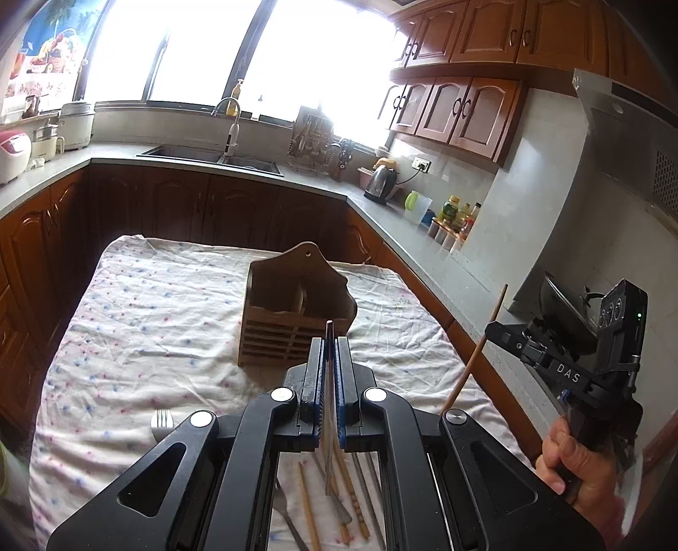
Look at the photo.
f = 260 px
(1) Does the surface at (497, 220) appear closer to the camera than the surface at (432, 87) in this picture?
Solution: yes
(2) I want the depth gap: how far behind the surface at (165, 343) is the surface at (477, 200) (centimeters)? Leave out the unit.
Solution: 81.0
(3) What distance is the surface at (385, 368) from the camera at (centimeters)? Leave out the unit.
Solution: 45.5
